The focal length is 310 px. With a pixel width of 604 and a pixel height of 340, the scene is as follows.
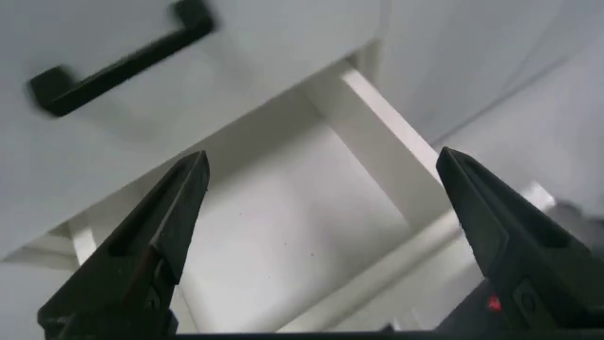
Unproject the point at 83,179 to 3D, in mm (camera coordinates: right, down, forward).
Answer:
(-156, 7, 221)

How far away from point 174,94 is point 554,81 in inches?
44.82

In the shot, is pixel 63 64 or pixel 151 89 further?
pixel 151 89

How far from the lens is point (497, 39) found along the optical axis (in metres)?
0.45

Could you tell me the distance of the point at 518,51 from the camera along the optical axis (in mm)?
561

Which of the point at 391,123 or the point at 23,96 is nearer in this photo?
the point at 23,96

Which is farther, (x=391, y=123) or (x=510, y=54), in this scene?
(x=510, y=54)

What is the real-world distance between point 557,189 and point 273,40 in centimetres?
89.9

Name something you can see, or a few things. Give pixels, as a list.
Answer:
- drawer floor [284, 236]

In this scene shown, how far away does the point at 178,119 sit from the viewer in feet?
0.73

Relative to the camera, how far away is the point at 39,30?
0.14 meters

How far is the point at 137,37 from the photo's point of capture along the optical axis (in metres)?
0.16

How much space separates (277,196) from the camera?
45.6 centimetres

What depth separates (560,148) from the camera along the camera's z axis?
0.83m

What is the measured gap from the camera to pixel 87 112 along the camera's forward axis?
0.18 metres

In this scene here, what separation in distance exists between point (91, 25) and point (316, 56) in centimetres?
15.6

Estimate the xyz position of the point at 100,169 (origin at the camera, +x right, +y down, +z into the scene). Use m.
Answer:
(-0.144, 0.000, 0.222)

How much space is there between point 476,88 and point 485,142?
31.2 cm
